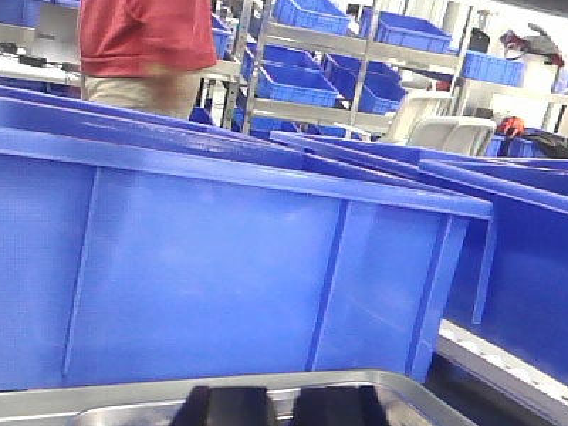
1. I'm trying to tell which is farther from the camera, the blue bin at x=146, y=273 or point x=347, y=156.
Point x=347, y=156 is further away.
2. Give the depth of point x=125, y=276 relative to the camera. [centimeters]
It's roughly 48.9 centimeters from the lens.
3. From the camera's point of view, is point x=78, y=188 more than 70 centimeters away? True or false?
false
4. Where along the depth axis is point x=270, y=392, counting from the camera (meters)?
Around 0.506 meters.
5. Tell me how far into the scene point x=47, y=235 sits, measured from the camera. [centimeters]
That's 45.5 centimeters.
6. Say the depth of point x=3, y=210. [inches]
I'd say 17.3 inches.
